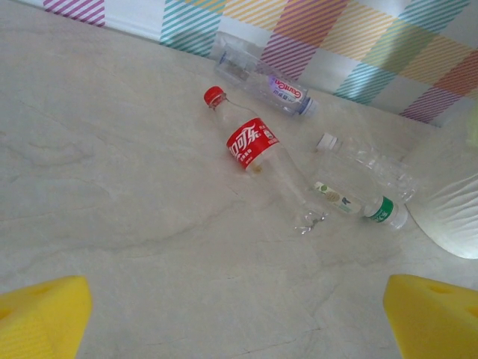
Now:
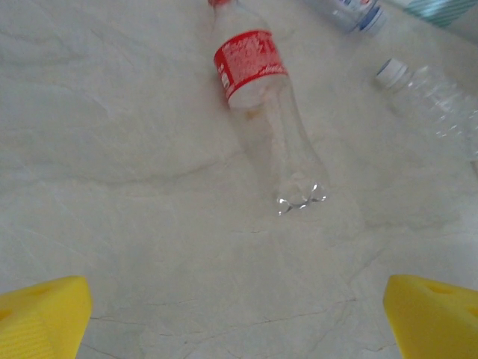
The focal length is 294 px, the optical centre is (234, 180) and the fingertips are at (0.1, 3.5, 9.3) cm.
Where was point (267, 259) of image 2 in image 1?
[242, 299]
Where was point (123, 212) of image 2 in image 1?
[125, 271]
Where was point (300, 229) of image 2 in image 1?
[267, 273]
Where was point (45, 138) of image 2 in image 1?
[64, 219]
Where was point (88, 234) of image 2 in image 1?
[98, 291]
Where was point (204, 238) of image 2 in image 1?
[190, 286]
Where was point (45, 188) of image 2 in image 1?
[65, 256]
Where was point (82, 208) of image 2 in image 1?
[93, 270]
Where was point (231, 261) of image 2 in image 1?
[212, 303]
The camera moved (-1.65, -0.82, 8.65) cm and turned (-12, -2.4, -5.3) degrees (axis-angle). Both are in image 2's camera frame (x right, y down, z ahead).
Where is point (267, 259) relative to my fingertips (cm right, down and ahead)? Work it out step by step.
Match in image 1: (242, 299)
Lens distortion: small
With the camera's turn undone = (242, 299) rotated by (12, 2.4, 5.3) degrees = (246, 233)
Parallax in y = 233 - 259 = -26 px
Pixels from centre = 233 - 180 = 53 px
Depth = (focal length * move down - pixels from centre * move ahead) / parallax = (294 * (-0.82) - 53 * 8.65) / (-26) = (-241.08 - 458.45) / (-26) = -699.53 / (-26) = 26.9 cm
Right of the camera = (x - centre x) * depth / focal length = (267 - 234) * 26.9 / 294 = 3.0 cm
Down from the camera = (y - centre y) * depth / focal length = (259 - 180) * 26.9 / 294 = 7.2 cm
From the fingertips = (right, down, depth) - fingertips = (3.0, 7.2, 26.9) - (0.1, 3.5, 9.3) = (2.9, 3.7, 17.6) cm
Between the fingers? no
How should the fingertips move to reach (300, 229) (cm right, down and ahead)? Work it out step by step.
Match in image 1: (267, 273)
Lens distortion: small
With the camera's turn undone = (267, 273) rotated by (12, 2.4, 5.3) degrees = (272, 212)
Parallax in x = 272 - 300 = -28 px
Pixels from centre = 272 - 234 = 38 px
Depth = (focal length * move right - pixels from centre * move ahead) / parallax = (294 * (-1.65) - 38 * 8.65) / (-28) = (-485.1 - 328.7) / (-28) = -813.8 / (-28) = 29.1 cm
Right of the camera = (x - centre x) * depth / focal length = (300 - 234) * 29.1 / 294 = 6.5 cm
Down from the camera = (y - centre y) * depth / focal length = (229 - 180) * 29.1 / 294 = 4.9 cm
From the fingertips = (right, down, depth) - fingertips = (6.5, 4.9, 29.1) - (0.1, 3.5, 9.3) = (6.4, 1.4, 19.8) cm
Between the fingers? no
